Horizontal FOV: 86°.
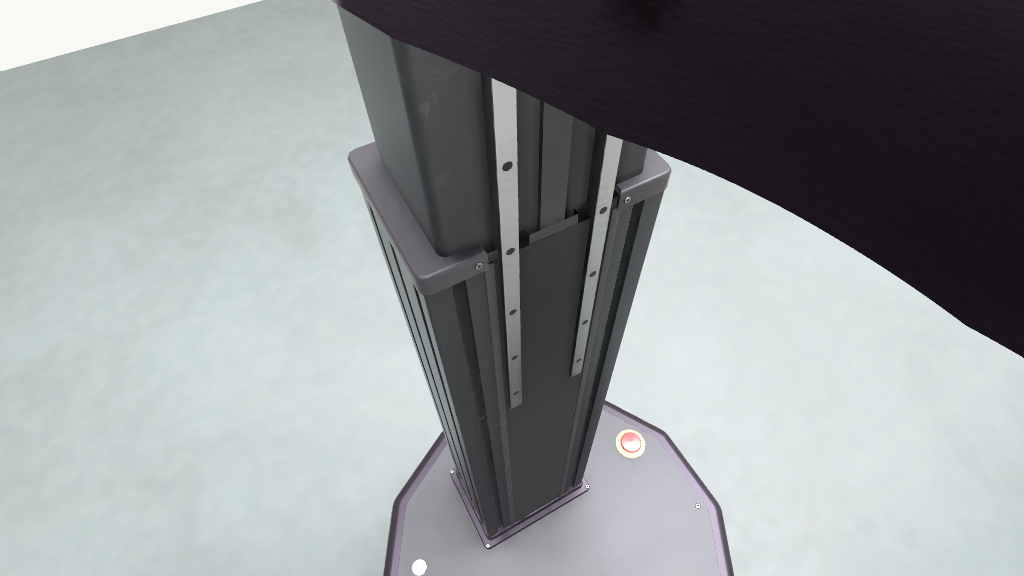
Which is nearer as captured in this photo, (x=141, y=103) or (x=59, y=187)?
(x=59, y=187)

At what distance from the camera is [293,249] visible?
4.904ft

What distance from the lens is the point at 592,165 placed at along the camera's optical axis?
288mm

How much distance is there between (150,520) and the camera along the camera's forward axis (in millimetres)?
1096

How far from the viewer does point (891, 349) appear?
4.183 ft

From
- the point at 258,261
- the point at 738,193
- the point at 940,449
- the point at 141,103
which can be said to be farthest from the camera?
the point at 141,103

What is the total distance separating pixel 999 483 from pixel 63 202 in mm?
2434

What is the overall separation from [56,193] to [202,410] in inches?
37.89

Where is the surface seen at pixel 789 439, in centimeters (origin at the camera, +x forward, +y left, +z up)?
(115.9, -58.3, -31.8)

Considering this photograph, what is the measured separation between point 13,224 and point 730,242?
6.596 ft

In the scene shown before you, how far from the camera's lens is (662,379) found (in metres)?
1.245

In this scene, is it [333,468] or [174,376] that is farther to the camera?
[174,376]

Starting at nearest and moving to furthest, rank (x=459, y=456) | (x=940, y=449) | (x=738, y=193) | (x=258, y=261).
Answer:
(x=459, y=456), (x=940, y=449), (x=258, y=261), (x=738, y=193)

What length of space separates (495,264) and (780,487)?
105.3 centimetres

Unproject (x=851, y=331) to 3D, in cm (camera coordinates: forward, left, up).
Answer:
(130.5, -80.4, -10.3)

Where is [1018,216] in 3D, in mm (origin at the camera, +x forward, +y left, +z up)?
(19, -17, 2)

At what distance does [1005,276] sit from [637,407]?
1247 millimetres

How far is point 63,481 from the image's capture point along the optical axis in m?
1.146

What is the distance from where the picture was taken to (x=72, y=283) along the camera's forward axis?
4.744 ft

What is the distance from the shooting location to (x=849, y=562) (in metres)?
1.022

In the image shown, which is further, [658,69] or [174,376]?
[174,376]

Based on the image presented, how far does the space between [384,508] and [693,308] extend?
2.756ft

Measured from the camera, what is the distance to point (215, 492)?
1125mm
